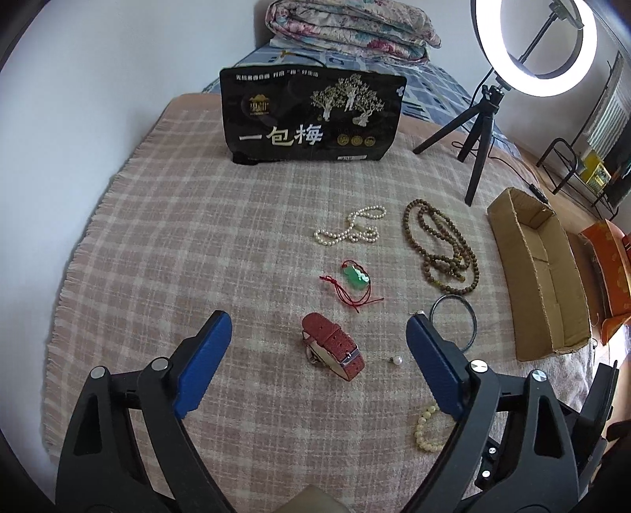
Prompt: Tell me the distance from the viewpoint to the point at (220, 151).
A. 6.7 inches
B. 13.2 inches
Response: B

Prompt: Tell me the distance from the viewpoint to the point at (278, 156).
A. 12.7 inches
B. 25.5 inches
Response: A

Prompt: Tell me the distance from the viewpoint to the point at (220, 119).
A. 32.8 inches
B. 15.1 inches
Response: B

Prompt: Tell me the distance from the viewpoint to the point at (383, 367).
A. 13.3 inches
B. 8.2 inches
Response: B

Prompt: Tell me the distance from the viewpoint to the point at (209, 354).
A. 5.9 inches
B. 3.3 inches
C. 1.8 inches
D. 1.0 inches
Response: B

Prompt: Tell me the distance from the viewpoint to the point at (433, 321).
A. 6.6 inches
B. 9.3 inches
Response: B

